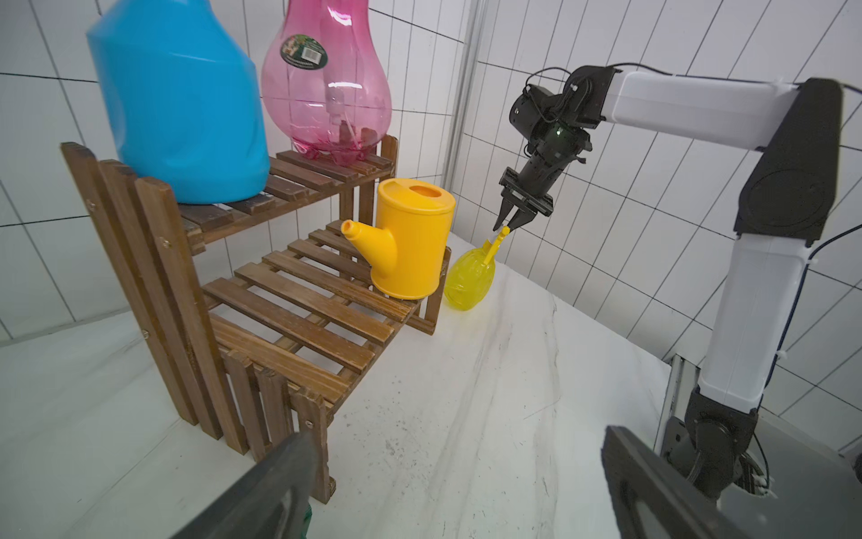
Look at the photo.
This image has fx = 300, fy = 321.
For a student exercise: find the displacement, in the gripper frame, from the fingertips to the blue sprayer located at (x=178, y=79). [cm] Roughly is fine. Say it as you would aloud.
Seventeen centimetres to the left, then ten centimetres up, then sixteen centimetres forward
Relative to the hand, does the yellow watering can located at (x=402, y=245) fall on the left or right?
Left
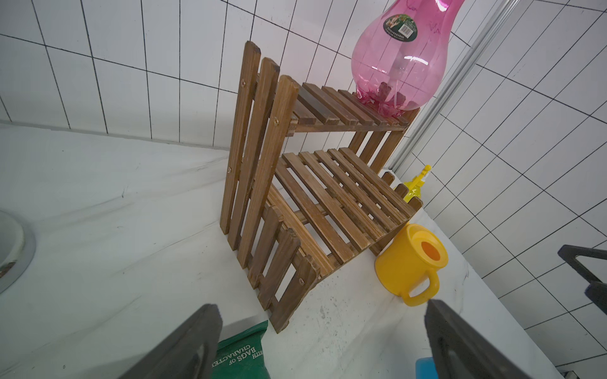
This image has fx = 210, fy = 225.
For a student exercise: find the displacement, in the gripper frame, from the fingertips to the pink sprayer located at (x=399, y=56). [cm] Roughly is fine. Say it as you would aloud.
Twelve centimetres to the right, then eleven centimetres up, then twenty-seven centimetres forward
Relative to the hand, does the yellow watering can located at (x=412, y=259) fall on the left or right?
Right
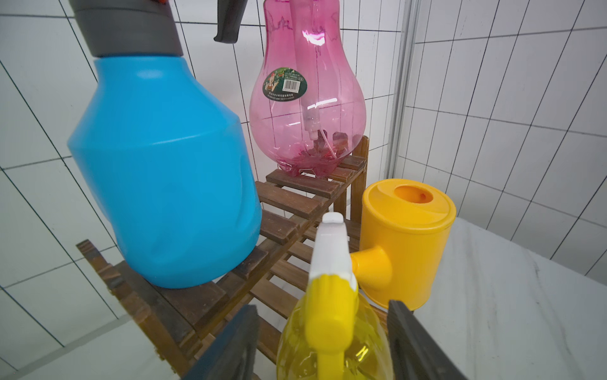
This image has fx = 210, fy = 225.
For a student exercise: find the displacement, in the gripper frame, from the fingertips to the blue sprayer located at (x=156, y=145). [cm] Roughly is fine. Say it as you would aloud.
Seven centimetres to the left, then six centimetres up, then four centimetres forward
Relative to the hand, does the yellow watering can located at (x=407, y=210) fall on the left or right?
Right
